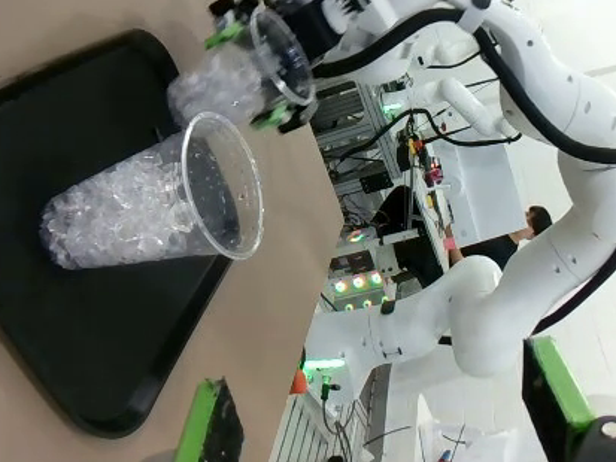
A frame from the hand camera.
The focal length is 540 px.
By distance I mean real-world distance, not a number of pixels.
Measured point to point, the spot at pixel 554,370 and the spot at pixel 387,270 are 2996 mm apart.
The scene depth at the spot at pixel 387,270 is 3072 mm.
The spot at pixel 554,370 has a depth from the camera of 109 mm.
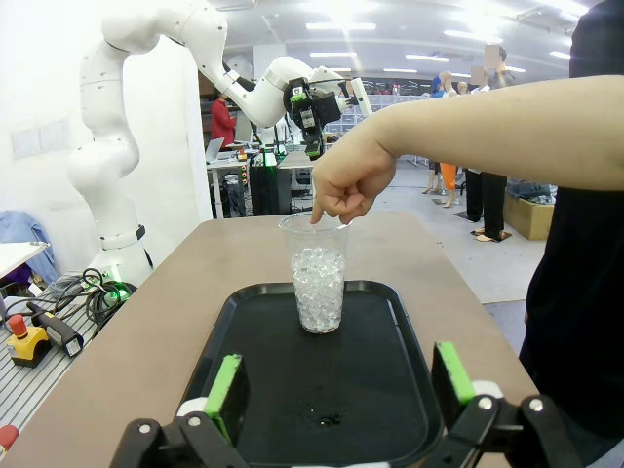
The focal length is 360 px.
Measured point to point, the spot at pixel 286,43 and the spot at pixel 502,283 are 4465 mm apart.
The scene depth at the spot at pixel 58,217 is 1974 mm.
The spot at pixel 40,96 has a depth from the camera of 1664 mm.
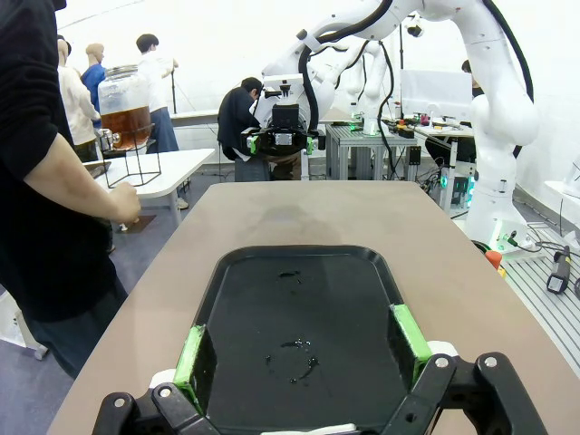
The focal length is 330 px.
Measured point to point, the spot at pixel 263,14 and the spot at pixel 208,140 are 1649 mm apart.
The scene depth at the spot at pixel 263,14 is 3148 mm.
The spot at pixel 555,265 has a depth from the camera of 628 mm.
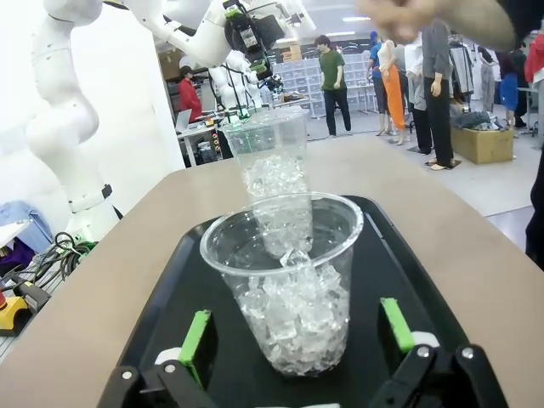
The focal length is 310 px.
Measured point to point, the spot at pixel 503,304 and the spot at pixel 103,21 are 2023 mm apart.
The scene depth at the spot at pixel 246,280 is 149 mm.
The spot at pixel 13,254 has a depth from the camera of 1776 mm.
